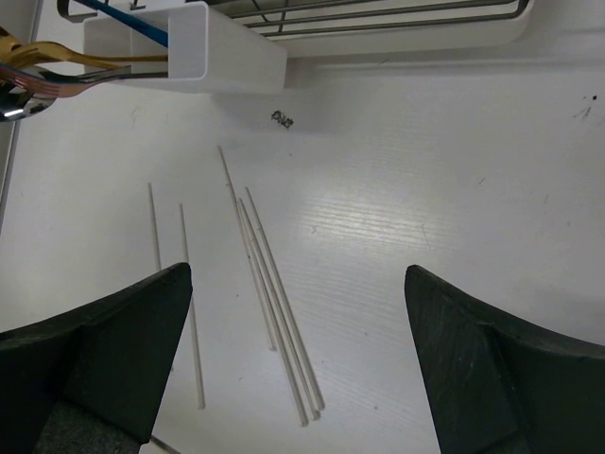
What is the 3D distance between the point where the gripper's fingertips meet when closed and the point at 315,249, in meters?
0.210

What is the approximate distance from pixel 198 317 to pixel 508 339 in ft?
1.282

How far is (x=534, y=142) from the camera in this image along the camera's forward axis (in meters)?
0.280

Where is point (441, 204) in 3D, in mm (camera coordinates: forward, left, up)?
(308, -109, 16)

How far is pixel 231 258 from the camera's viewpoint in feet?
1.326

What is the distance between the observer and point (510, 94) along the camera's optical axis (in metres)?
0.290

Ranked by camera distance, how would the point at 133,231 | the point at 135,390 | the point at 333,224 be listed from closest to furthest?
the point at 135,390 < the point at 333,224 < the point at 133,231

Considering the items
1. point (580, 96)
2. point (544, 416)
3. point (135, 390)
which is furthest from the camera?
point (580, 96)

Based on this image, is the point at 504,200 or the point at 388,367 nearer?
the point at 504,200

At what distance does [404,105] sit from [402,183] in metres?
0.071

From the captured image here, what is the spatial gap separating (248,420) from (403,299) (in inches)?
8.17

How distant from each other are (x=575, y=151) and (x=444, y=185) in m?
0.093

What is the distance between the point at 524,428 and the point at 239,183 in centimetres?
37.0

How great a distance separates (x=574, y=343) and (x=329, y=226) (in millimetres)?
283

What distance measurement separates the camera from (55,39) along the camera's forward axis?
614 millimetres

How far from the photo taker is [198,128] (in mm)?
442

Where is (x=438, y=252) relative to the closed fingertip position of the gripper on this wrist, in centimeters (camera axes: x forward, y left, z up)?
(15.7, -11.1, -0.4)

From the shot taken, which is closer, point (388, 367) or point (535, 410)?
point (535, 410)

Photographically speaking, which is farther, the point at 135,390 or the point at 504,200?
the point at 504,200

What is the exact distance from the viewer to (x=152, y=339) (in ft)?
0.372

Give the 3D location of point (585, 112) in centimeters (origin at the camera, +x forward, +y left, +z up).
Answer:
(26.7, -20.0, 8.2)

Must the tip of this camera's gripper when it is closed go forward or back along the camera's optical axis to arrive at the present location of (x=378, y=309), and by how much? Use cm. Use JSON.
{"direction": "forward", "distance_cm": 17.6}

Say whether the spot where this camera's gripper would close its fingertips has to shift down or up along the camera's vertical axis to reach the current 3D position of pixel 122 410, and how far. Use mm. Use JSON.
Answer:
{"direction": "down", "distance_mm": 29}

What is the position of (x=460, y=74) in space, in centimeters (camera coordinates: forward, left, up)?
(30.9, -12.6, 12.6)

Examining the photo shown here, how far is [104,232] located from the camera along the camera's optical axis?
0.510 m

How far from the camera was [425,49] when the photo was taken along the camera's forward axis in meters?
0.324

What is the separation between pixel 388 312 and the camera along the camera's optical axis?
32.1 centimetres
